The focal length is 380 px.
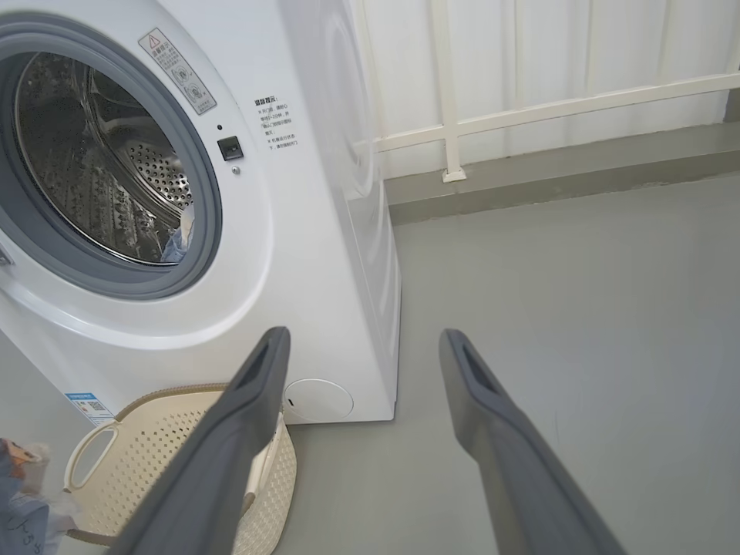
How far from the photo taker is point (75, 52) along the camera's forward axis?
1.116ft

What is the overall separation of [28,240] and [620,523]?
82.3 centimetres

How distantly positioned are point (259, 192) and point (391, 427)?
0.41 metres

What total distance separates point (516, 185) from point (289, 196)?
2.945 ft

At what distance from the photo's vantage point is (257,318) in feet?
1.63

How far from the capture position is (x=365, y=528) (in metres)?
0.49

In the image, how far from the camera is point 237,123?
375 millimetres

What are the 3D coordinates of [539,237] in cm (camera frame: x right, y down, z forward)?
(42.3, -10.1, 96.2)

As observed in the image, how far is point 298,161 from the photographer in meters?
0.38

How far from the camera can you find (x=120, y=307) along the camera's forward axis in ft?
1.76

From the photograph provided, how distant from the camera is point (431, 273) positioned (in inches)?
37.13

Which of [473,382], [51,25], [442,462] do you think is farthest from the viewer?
[442,462]

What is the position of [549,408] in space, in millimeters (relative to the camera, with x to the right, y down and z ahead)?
(265, 195, 570)

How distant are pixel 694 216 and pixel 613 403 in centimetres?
61.1

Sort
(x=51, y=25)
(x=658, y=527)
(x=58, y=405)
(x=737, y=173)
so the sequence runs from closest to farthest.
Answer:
(x=51, y=25) < (x=658, y=527) < (x=58, y=405) < (x=737, y=173)

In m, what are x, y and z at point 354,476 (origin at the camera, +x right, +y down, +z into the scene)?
(-0.022, 0.291, 0.549)

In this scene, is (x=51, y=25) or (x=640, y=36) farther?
(x=640, y=36)

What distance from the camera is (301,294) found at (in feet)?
1.54

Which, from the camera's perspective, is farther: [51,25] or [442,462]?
[442,462]

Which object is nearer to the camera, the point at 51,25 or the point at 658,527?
the point at 51,25

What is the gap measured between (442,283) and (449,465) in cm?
44.3

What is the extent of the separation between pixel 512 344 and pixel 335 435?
349 millimetres

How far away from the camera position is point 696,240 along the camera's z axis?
2.674 feet
